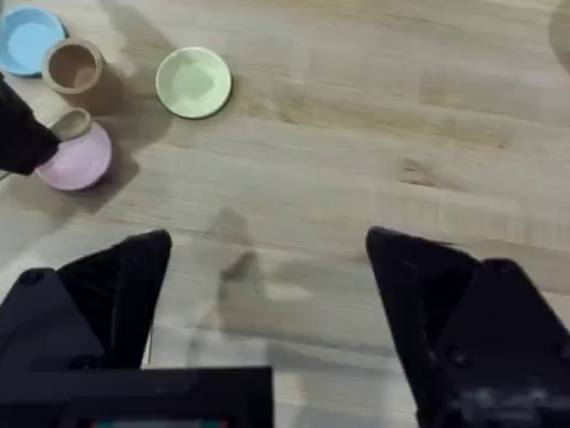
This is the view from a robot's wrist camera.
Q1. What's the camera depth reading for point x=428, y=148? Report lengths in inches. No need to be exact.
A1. Approximately 19 inches

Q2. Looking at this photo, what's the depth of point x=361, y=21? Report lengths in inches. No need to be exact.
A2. Approximately 19 inches

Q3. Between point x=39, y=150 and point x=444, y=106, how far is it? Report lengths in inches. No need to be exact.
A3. Approximately 16 inches

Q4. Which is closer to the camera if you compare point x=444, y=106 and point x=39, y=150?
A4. Point x=39, y=150

